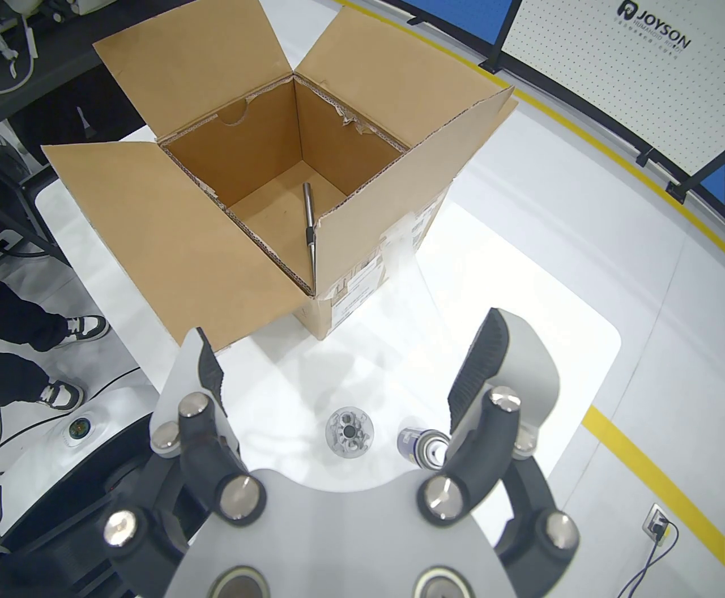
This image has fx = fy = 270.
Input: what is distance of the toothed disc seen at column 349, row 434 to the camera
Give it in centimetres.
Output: 31.9 centimetres.
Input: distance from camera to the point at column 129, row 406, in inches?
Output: 24.5 inches.
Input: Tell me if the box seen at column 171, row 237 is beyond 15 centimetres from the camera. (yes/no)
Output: Yes.
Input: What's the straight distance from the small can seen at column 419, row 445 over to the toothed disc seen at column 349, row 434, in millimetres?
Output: 82 millimetres.
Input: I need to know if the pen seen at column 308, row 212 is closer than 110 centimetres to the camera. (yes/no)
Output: Yes.
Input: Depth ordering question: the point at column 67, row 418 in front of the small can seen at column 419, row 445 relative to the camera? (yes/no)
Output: No.
